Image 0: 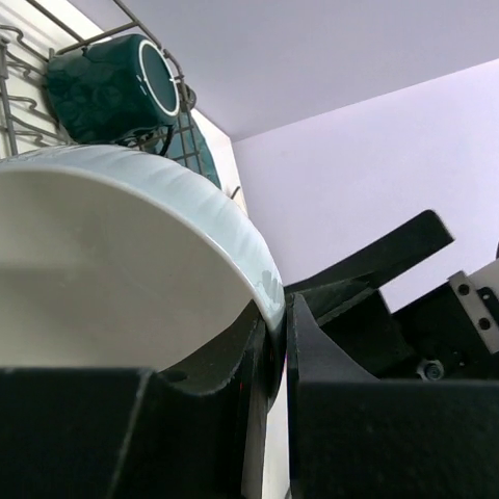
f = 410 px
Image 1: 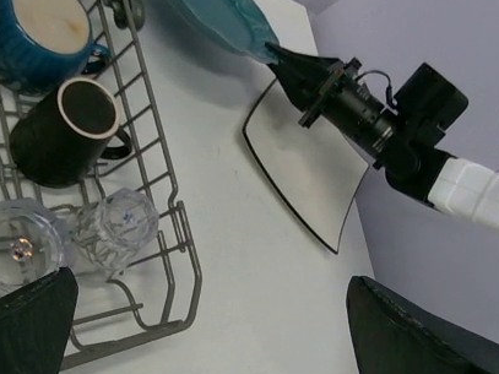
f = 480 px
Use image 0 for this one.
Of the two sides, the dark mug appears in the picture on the left.
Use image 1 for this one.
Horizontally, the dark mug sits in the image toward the left.
